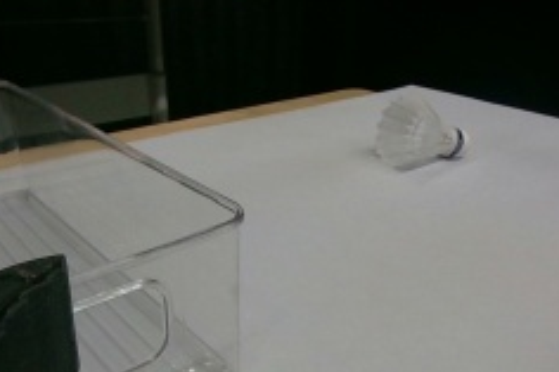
(1) will need to grip the shuttlecock @ x=418, y=140, how wide is it
No need to be exact.
Solution: 6 centimetres
(2) For this image, determine the depth of the shuttlecock @ x=418, y=140. No need to be exact.
Solution: 43 centimetres
